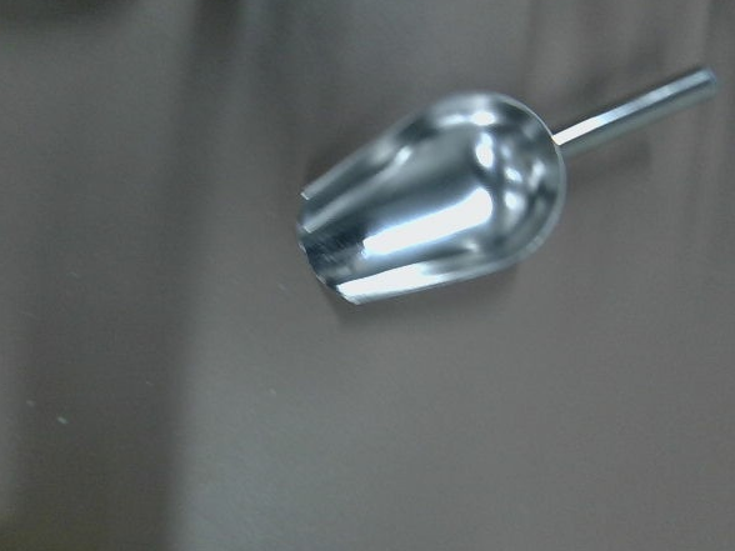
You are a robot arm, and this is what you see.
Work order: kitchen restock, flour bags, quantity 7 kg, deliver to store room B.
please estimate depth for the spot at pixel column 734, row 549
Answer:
0.388 metres.
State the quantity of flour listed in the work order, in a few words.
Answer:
7 kg
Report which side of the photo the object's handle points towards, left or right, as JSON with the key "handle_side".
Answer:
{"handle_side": "right"}
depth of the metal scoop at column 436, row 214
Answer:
0.325 metres.
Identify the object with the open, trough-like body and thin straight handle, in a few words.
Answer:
A scoop
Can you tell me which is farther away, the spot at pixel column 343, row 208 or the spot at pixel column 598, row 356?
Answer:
The spot at pixel column 598, row 356.
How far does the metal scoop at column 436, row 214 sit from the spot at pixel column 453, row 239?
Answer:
0.017 metres.
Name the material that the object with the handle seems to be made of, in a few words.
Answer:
Shiny metal
